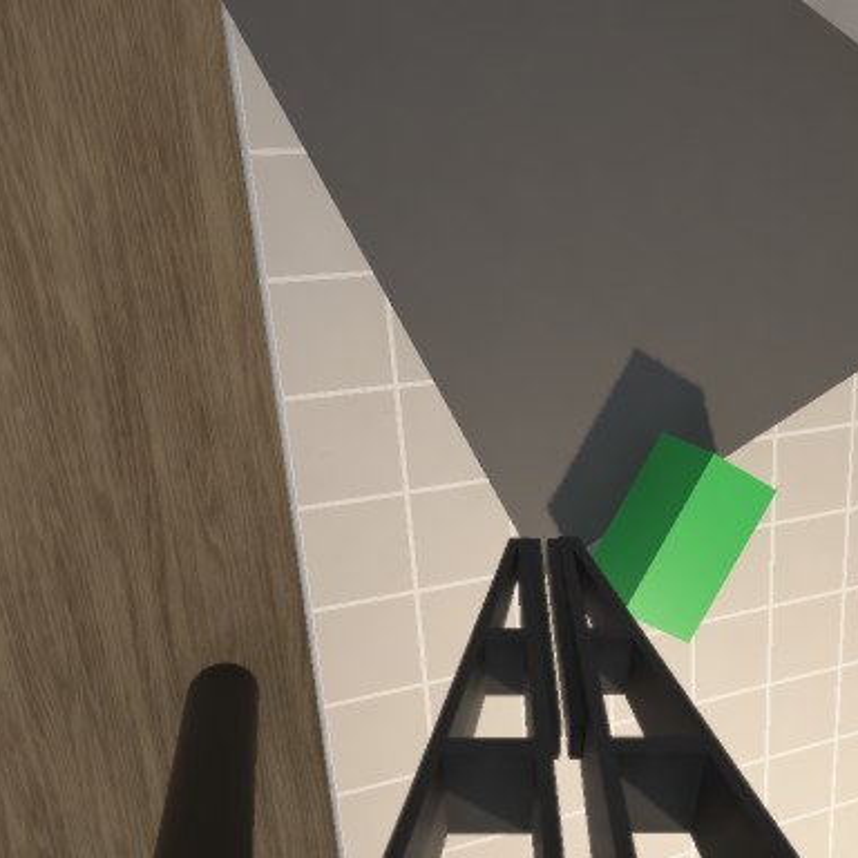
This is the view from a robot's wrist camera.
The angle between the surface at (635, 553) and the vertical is 0 degrees.
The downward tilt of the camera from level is 73 degrees.
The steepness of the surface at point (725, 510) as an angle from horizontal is 0 degrees.
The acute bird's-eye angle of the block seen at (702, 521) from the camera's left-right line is 61 degrees.
